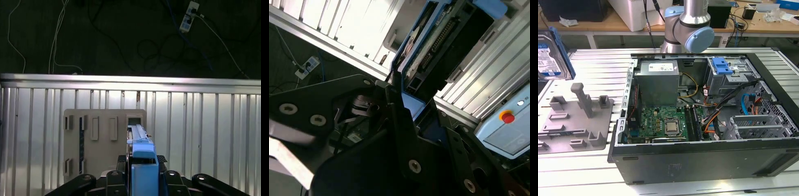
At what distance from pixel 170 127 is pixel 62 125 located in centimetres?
27.8

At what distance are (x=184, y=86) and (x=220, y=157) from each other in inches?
7.87

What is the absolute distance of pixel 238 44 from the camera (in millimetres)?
1238

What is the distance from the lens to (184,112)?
16.32 inches

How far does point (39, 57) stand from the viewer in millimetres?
1283

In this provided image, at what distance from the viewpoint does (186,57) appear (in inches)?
48.99

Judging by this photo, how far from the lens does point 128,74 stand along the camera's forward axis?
4.116ft

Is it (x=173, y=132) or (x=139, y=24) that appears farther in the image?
(x=139, y=24)

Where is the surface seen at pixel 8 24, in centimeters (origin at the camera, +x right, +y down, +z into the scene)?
(-99.5, -61.9, 130.9)

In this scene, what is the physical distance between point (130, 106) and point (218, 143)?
24.2 cm

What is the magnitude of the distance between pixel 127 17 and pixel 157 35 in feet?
0.915

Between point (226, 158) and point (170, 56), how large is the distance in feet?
3.208

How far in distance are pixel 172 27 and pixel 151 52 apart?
0.840ft

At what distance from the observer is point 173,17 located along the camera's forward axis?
49.32 inches

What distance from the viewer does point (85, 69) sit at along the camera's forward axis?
1.266m

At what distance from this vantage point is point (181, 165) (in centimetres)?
40.6

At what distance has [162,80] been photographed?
41.0 cm

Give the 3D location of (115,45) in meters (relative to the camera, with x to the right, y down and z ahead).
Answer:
(-0.108, -0.425, 1.261)

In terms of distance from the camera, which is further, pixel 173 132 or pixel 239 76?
pixel 239 76

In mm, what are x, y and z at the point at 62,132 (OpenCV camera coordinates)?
(-175, 84, 416)

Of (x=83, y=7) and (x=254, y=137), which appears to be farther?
(x=83, y=7)
